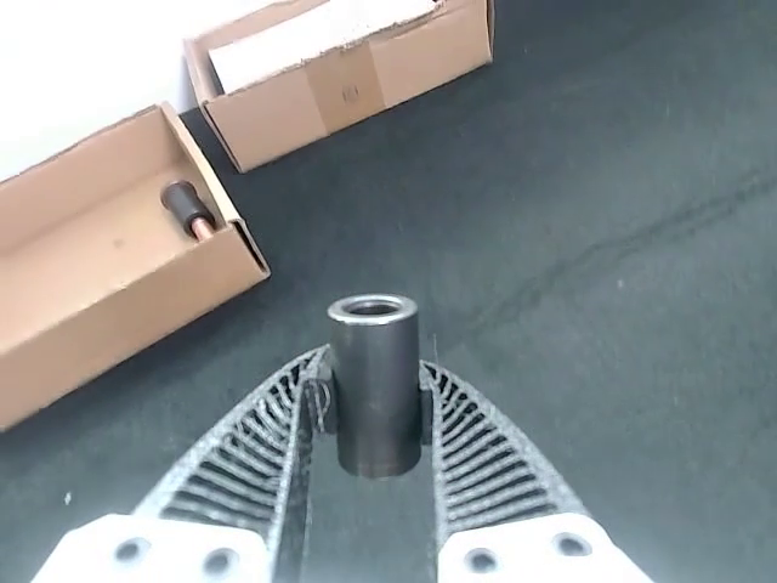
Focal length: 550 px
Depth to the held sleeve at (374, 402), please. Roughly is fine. About 12 cm.
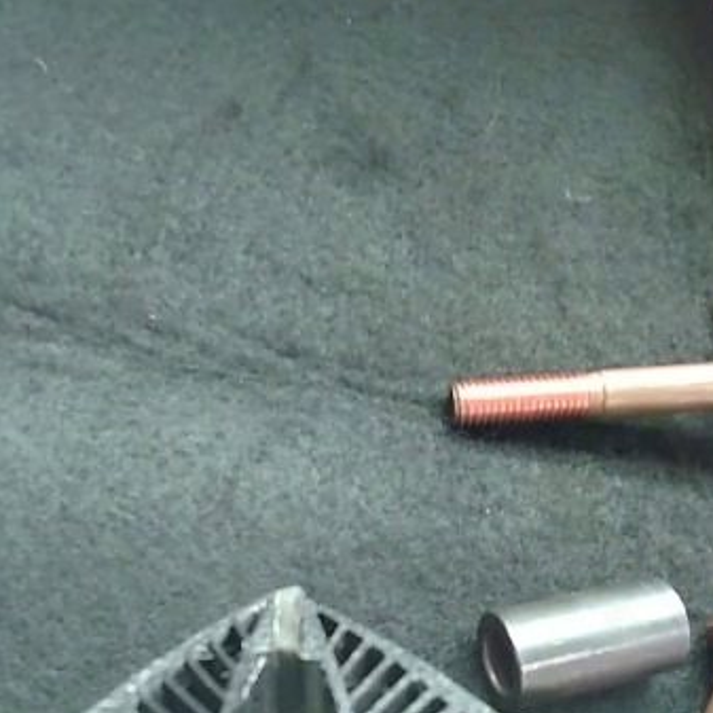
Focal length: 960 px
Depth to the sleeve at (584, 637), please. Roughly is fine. About 16 cm.
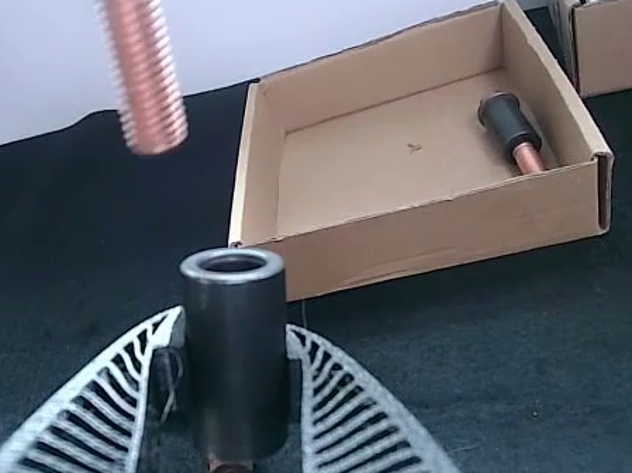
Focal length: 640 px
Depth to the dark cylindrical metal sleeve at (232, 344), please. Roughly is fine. About 12 cm.
